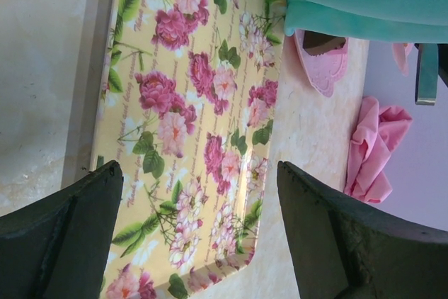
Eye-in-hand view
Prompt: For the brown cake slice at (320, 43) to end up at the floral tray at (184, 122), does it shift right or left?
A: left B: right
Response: A: left

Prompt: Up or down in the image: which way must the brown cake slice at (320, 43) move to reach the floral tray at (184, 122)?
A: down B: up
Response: A: down

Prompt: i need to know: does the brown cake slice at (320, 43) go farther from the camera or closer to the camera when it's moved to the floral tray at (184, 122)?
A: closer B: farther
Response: A: closer

